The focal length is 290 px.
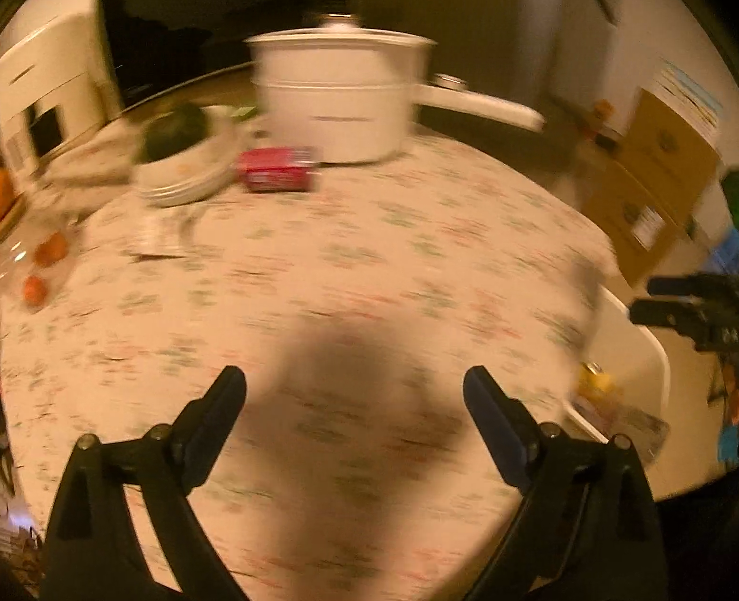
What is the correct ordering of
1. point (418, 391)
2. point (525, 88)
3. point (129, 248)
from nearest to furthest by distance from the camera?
point (418, 391) < point (129, 248) < point (525, 88)

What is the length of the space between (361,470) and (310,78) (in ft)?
1.193

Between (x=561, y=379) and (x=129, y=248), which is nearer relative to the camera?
(x=561, y=379)

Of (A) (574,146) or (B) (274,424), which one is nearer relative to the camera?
(B) (274,424)

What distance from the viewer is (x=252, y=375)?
196 millimetres

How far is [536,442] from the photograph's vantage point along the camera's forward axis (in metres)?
0.067

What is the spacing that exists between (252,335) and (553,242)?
347 millimetres

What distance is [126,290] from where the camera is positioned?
8.81 inches

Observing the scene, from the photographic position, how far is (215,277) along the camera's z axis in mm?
242

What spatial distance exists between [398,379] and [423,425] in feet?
0.125

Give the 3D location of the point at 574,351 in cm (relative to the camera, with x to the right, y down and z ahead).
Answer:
(19.1, 4.8, 22.1)

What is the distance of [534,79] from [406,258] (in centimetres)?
45.7

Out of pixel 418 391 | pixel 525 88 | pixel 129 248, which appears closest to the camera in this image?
pixel 418 391

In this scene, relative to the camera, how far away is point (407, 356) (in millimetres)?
214

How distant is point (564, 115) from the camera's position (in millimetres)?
545

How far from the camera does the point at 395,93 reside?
281mm

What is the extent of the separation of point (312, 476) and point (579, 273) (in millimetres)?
338

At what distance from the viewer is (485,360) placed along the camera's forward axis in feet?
0.702

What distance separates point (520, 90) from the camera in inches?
15.32

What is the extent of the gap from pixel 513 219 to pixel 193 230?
1.236ft

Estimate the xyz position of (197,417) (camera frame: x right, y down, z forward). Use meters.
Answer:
(-0.053, 0.037, 0.075)

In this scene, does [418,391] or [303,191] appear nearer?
[418,391]

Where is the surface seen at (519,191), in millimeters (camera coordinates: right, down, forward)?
(222, -157, 366)
